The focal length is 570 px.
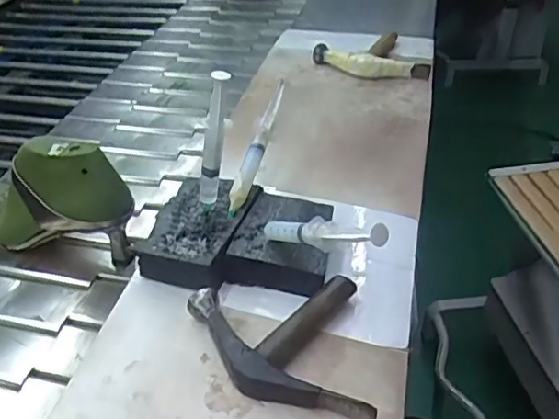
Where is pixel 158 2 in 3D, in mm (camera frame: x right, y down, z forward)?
(-284, -485, 1353)

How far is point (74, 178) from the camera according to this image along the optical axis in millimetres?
552

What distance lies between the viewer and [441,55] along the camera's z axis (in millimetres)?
2485

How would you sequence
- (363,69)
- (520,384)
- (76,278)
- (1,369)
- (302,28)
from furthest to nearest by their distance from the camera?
(520,384)
(302,28)
(363,69)
(76,278)
(1,369)

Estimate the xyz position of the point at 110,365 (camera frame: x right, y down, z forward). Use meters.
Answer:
(-0.133, 0.123, 0.442)

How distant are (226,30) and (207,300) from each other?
918 millimetres

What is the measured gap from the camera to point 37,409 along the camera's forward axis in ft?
1.55

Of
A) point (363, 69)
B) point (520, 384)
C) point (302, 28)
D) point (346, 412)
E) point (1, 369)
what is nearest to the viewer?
point (346, 412)

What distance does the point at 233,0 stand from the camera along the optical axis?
52.78 inches

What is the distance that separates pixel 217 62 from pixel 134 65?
156 mm

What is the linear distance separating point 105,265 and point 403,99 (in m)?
0.45

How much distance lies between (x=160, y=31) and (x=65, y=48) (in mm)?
199

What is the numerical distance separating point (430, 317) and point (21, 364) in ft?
3.38

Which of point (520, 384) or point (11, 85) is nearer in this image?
point (11, 85)

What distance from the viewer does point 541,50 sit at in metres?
2.42

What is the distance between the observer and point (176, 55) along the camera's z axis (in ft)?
3.58

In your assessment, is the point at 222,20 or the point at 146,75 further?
the point at 222,20

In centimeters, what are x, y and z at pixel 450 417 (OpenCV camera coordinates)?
(33.5, 41.1, 113.8)

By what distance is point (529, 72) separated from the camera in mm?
2451

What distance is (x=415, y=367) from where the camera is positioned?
1316 mm

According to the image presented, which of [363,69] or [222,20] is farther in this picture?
[222,20]

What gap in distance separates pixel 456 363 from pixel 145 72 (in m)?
0.89

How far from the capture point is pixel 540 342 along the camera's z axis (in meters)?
1.18
